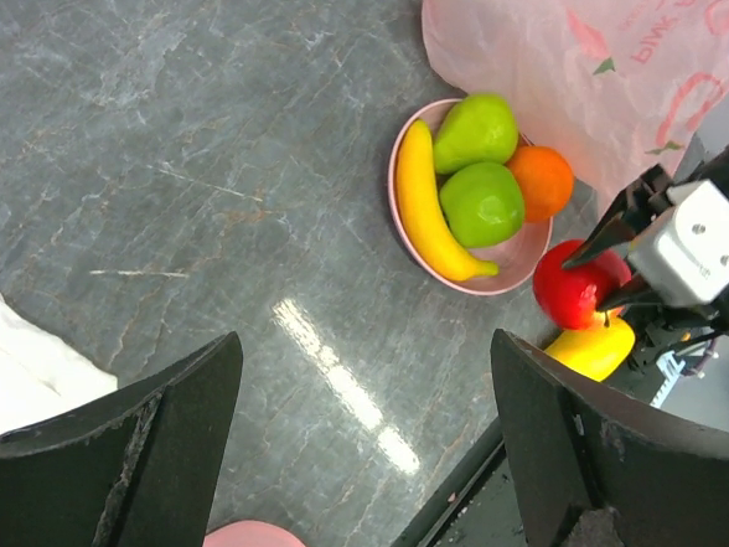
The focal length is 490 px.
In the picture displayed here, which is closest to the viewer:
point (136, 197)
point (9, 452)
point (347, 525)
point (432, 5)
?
point (9, 452)

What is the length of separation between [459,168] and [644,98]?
0.555ft

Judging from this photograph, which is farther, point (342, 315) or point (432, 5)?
point (432, 5)

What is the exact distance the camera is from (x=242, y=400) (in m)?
0.387

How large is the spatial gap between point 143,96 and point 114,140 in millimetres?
45

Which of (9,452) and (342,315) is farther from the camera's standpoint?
(342,315)

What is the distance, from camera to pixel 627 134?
0.426 metres

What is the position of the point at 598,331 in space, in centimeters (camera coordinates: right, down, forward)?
(24.6, 6.1, 50.5)

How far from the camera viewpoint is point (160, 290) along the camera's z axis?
0.374 meters

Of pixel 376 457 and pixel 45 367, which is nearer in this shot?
pixel 45 367

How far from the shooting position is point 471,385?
481 millimetres

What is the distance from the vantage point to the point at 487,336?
498 millimetres

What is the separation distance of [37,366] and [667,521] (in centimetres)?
36.1

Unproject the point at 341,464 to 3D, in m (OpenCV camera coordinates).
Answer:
(-0.020, 0.164, 0.413)

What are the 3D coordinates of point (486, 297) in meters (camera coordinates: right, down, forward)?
(0.127, 0.025, 0.504)

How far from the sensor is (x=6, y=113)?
35.0 centimetres

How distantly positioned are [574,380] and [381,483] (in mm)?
364

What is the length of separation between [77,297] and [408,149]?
29.7 centimetres

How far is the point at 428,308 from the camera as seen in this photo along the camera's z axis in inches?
18.61

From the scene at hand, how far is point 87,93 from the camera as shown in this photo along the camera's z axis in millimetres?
374

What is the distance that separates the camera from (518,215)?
43.7 cm

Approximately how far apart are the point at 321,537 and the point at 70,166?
351mm

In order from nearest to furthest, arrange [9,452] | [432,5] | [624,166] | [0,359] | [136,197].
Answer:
[9,452], [0,359], [136,197], [624,166], [432,5]
